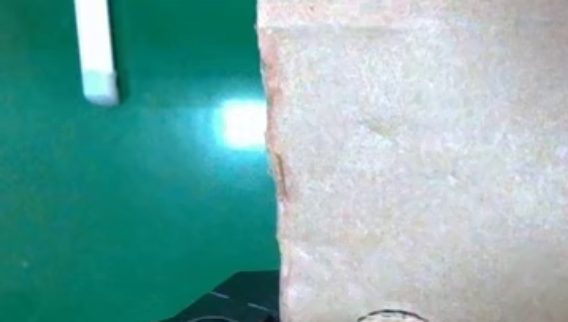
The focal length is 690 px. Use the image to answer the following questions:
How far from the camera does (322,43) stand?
118mm

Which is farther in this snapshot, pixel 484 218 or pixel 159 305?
pixel 159 305

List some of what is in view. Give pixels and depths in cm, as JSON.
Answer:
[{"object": "small cardboard box", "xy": [430, 235], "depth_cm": 11.7}]

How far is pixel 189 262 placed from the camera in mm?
1589

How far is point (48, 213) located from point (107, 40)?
1.557ft

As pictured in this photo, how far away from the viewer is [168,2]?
4.827 feet

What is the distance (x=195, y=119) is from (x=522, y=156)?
55.68 inches

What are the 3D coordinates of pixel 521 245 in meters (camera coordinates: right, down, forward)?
(0.040, 0.014, 0.112)

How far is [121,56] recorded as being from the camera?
155.5 cm

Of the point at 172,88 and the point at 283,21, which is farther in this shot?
the point at 172,88

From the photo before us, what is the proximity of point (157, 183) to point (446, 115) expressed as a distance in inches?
59.09

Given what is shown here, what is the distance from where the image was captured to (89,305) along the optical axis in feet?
5.771

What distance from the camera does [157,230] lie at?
161.0 centimetres

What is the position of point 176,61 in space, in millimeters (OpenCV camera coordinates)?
(-216, -203, 1496)

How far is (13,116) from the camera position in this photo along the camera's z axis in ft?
5.696

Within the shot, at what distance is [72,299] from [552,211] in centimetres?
179.8

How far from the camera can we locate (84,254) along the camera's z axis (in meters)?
1.727

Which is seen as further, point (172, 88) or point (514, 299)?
point (172, 88)
